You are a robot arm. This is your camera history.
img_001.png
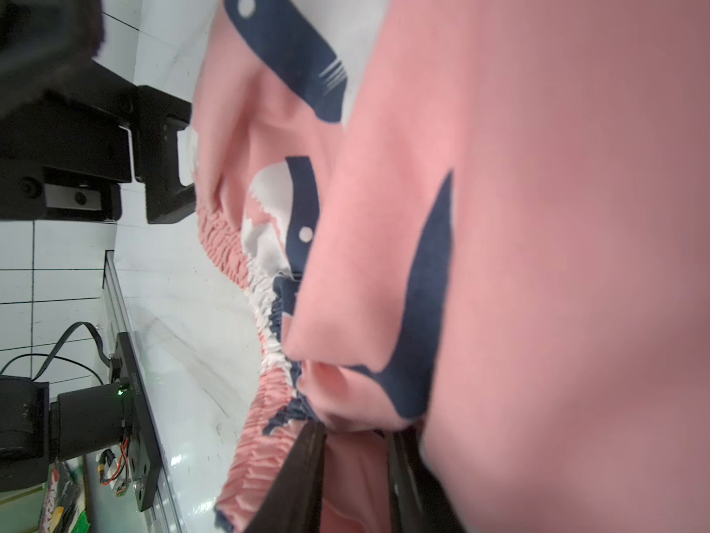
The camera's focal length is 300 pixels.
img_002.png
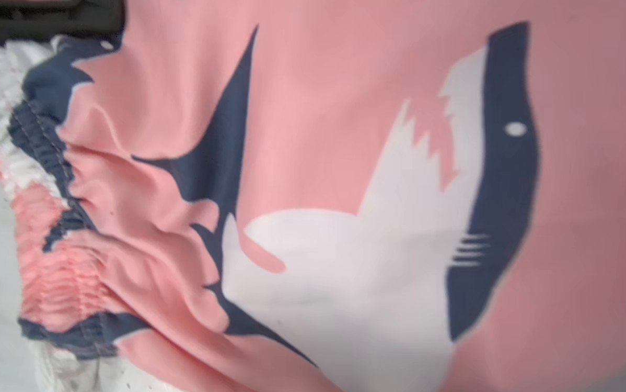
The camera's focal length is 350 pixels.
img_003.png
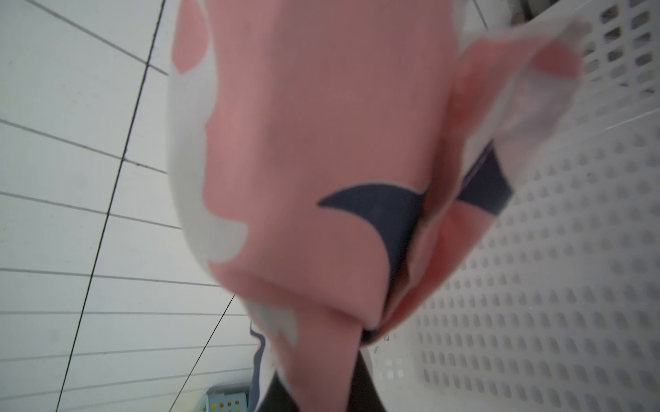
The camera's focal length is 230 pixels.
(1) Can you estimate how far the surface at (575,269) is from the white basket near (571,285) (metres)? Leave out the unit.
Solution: 0.012
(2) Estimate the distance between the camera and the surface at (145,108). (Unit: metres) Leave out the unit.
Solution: 0.185
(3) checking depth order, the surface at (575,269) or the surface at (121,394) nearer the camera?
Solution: surface at (575,269)
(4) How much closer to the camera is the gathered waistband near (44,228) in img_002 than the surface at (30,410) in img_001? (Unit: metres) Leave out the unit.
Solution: 0.148
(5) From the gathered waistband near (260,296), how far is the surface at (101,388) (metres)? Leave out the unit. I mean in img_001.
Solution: 0.351
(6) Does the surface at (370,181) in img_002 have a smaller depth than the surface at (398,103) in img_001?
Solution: No.
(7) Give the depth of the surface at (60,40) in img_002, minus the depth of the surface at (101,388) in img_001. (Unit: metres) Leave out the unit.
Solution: -0.203
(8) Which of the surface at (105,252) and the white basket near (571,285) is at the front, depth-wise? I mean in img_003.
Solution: white basket near (571,285)
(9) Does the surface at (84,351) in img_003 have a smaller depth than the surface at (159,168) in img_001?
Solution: No.
